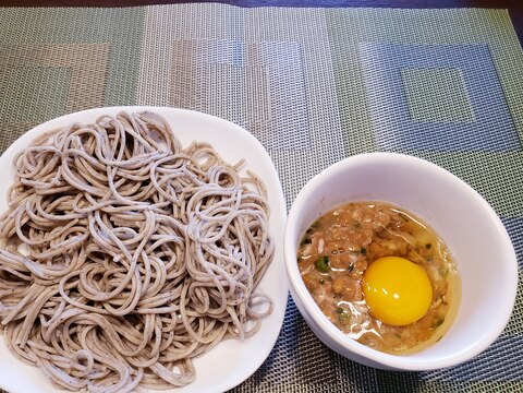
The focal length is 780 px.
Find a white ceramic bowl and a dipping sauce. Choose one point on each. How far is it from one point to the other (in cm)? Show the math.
White ceramic bowl: at (453, 227), depth ~ 41.0 cm
Dipping sauce: at (380, 276), depth ~ 42.2 cm
Difference in the image plane ~ 4.6 cm
Depth difference = 42.2 - 41.0 = 1.2 cm
Straight-line distance = sqrt(difference in the image plane**2 + depth difference**2) = sqrt(4.6**2 + 1.2**2) = 4.8 cm
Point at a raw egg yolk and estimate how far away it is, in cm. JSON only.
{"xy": [397, 290], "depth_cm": 41.5}
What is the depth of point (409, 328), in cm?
41.2
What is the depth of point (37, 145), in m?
0.47
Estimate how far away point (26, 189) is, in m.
0.46
